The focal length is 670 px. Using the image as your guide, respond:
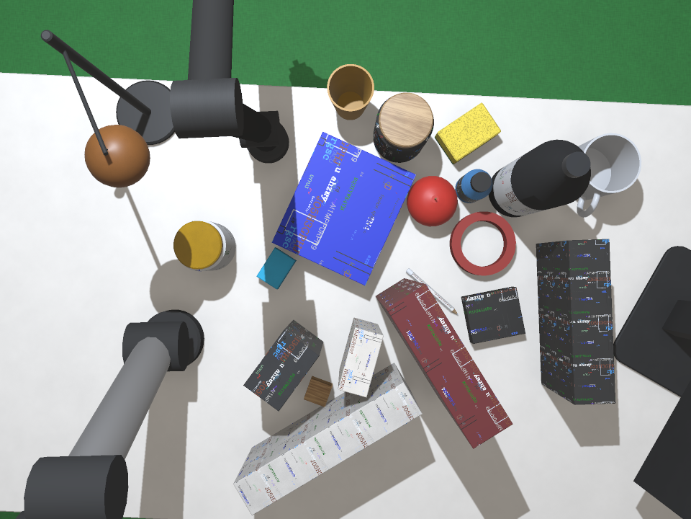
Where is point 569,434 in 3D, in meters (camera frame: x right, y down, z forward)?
(0.376, 0.292, 1.126)

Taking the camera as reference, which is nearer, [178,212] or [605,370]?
[605,370]

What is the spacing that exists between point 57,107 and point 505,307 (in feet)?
2.678

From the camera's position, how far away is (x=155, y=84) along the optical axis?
1115mm

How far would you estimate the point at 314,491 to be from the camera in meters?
1.126

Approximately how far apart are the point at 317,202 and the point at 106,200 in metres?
0.362

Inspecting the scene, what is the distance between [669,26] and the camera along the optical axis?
200.2 cm

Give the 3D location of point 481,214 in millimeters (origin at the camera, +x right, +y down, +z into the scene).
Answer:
(224, -74, 1104)

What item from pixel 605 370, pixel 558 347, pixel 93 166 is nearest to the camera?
pixel 93 166

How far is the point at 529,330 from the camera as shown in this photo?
1.127 meters

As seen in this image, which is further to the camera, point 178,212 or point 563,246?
point 178,212

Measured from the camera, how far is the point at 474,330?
1097mm

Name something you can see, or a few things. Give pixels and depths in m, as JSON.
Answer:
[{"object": "sponge", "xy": [467, 133], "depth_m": 1.088}, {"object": "box", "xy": [360, 357], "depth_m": 0.948}]

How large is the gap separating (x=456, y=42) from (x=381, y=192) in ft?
3.655

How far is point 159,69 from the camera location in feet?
6.574

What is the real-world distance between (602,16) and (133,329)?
1.691m

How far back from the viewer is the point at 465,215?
1128 mm

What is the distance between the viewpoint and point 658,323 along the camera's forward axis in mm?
1116
